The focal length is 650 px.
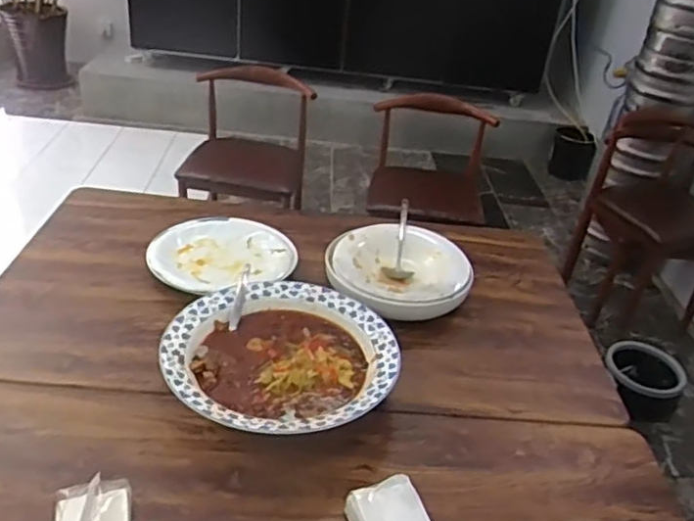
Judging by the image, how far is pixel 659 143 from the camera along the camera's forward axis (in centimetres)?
254.5

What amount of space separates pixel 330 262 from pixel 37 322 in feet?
1.788

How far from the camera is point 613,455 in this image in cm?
104.4

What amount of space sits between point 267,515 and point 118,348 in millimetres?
413

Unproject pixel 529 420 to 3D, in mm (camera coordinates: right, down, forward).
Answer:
(313, 276, 1107)

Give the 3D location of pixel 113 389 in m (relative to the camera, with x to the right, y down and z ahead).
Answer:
(-0.377, 0.208, 1.063)

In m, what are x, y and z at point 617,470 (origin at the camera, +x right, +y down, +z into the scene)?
(0.425, 0.331, 1.008)

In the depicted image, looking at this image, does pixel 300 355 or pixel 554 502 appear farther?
pixel 300 355

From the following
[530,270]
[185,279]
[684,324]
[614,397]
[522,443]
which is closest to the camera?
[522,443]

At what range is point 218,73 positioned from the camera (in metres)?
2.477

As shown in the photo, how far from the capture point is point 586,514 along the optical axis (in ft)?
3.078

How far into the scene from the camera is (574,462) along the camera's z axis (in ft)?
3.319

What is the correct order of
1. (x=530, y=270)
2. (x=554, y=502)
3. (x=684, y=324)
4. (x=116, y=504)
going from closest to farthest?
(x=116, y=504), (x=554, y=502), (x=530, y=270), (x=684, y=324)

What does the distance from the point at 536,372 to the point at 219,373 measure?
1.948 ft

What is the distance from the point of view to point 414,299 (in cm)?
127.5

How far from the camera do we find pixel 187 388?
3.206 feet

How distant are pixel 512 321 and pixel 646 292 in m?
1.578

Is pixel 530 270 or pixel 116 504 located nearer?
pixel 116 504

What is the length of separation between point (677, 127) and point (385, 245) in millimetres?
1701

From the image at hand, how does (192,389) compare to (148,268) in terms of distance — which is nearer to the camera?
(192,389)

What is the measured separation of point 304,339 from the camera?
1.141 metres

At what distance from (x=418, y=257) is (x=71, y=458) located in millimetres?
762

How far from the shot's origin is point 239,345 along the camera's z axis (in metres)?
1.121
